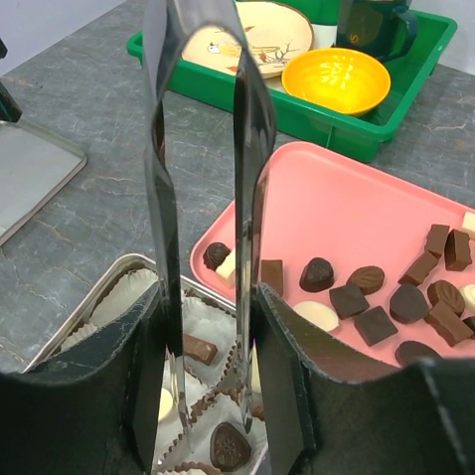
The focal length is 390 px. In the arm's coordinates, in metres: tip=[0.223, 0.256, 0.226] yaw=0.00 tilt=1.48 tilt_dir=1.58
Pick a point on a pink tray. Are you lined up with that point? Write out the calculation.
Pink tray: pixel (335, 209)
Where the gripper would land if it went straight down: (234, 401)
Offset right in the image ~ 0.115 m
Offset up in the image ~ 0.196 m
Image right, in the arm's axes = (cos(yaw), sin(yaw)) = (cos(0.00), sin(0.00)) = (1.000, 0.000)
Image up, in the arm's axes = (-sin(yaw), cos(yaw)) = (0.000, 1.000)
Move = offset right * image right + offset up * image up = 0.115 * (1.000, 0.000) + 0.196 * (0.000, 1.000) = (0.115, 0.196) m
Target = tip + move = (0.223, 0.256) + (0.115, 0.196) = (0.338, 0.452) m
Length of the move = sqrt(0.115**2 + 0.196**2) = 0.227 m
Lined up (within 0.02 m)? 0.227 >= 0.02, so no
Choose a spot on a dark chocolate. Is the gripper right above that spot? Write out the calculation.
Dark chocolate: pixel (318, 275)
Where the gripper would land if it went straight down: (234, 401)
Offset right in the image ~ 0.082 m
Offset up in the image ~ 0.109 m
Image right, in the arm's axes = (cos(yaw), sin(yaw)) = (cos(0.00), sin(0.00)) = (1.000, 0.000)
Image up, in the arm's axes = (-sin(yaw), cos(yaw)) = (0.000, 1.000)
Move = offset right * image right + offset up * image up = 0.082 * (1.000, 0.000) + 0.109 * (0.000, 1.000) = (0.082, 0.109) m
Target = tip + move = (0.223, 0.256) + (0.082, 0.109) = (0.305, 0.365) m
Length of the move = sqrt(0.082**2 + 0.109**2) = 0.136 m
Lined up (within 0.02 m)? 0.136 >= 0.02, so no
